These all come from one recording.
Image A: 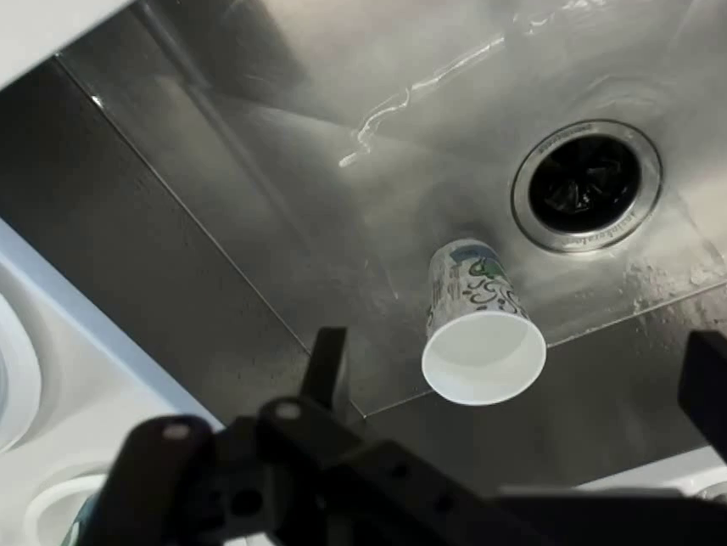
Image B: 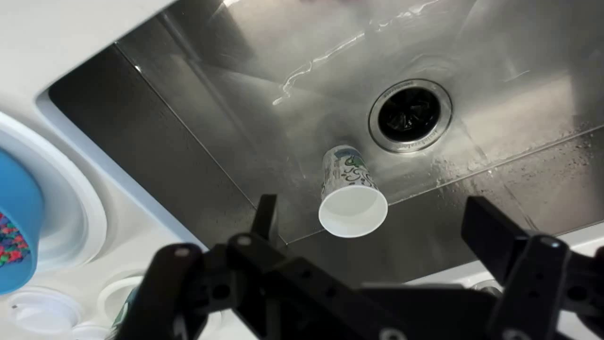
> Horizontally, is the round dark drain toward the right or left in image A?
right
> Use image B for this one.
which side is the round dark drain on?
right
